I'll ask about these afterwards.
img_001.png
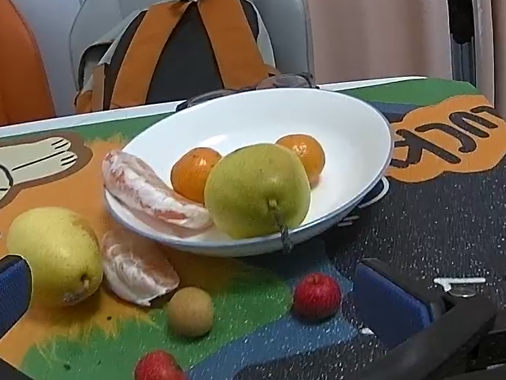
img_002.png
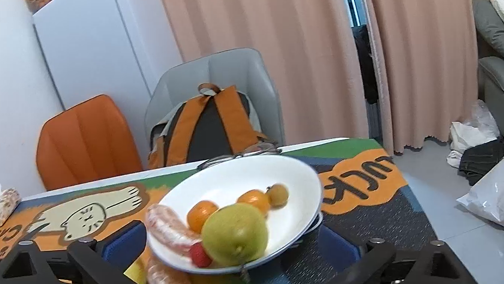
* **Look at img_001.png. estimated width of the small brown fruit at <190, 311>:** 2.6cm.
